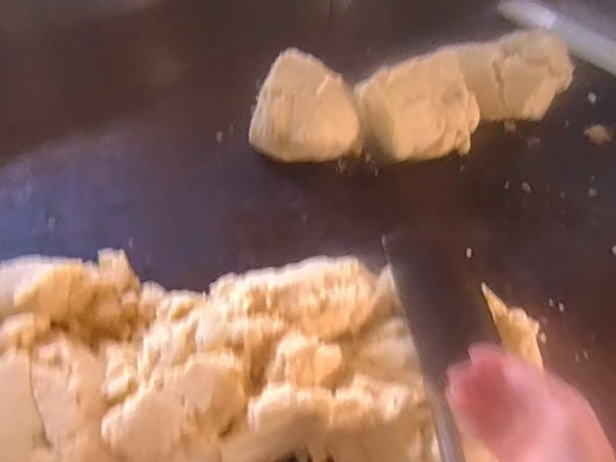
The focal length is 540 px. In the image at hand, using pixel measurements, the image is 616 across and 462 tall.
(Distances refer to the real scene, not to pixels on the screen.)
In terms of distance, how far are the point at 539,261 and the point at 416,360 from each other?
0.404 metres

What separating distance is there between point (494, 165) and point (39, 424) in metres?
0.794

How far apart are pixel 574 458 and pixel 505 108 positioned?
0.787 meters

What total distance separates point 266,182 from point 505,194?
0.411 m

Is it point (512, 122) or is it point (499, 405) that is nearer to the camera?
point (499, 405)

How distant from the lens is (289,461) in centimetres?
61.6

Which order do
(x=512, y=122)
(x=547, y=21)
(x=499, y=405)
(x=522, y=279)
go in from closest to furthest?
(x=499, y=405), (x=522, y=279), (x=512, y=122), (x=547, y=21)

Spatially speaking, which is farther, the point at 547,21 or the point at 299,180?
the point at 547,21

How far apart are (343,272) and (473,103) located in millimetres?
489

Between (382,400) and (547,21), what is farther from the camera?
(547,21)

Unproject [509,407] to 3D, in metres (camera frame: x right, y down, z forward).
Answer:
(0.162, 0.143, 0.436)

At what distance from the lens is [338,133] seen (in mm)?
909

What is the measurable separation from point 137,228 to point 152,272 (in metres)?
0.100

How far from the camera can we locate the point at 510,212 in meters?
0.913

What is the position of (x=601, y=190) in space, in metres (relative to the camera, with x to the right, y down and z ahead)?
(0.510, -0.071, 0.941)

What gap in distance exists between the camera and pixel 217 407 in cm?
50.5

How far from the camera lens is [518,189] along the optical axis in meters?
0.927

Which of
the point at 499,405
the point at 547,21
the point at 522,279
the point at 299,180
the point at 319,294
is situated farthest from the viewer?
the point at 547,21

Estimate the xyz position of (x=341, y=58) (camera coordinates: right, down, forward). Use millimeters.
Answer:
(164, -839, 2639)

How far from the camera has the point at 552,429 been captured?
1.266 ft

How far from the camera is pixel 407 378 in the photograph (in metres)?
0.546

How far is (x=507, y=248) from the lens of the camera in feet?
2.848

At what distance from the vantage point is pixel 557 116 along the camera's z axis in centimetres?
104.0
